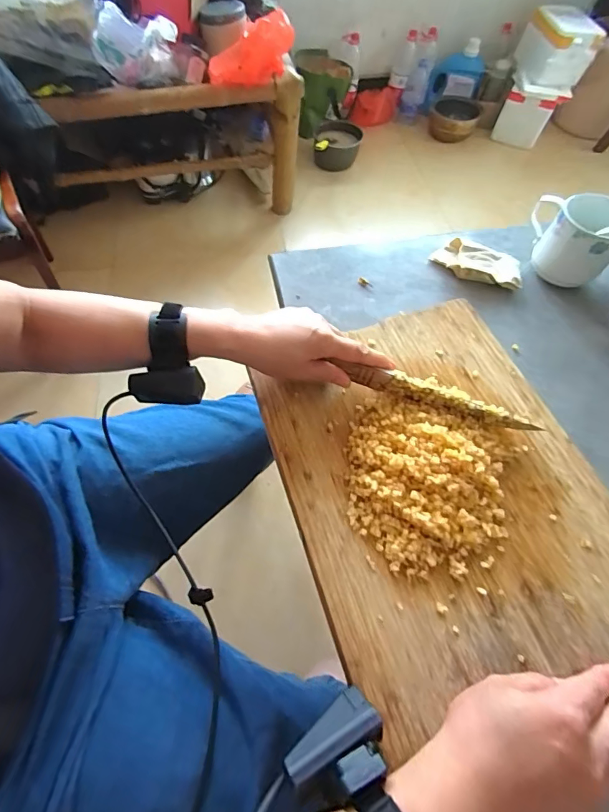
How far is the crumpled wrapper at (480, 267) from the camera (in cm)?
56.4
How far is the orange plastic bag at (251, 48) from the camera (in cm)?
111.0
